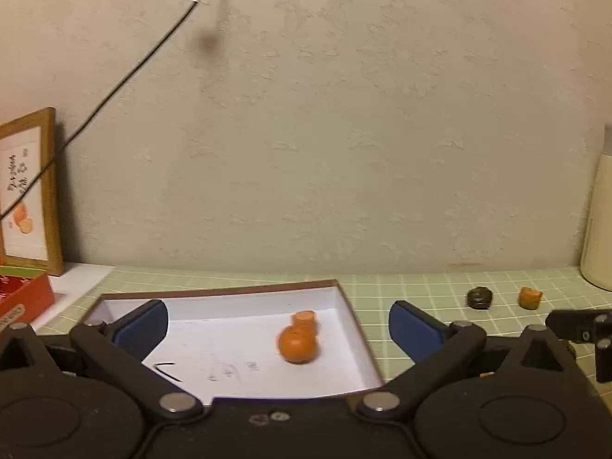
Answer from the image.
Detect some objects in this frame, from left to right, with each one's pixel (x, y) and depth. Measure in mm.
1. orange fruit: [20, 213], 614 mm
2. small orange-brown object: [296, 344], 342 mm
3. small orange-brown object: [305, 319], 395 mm
4. dark brown round object: [478, 297], 412 mm
5. small orange-brown object: [529, 298], 384 mm

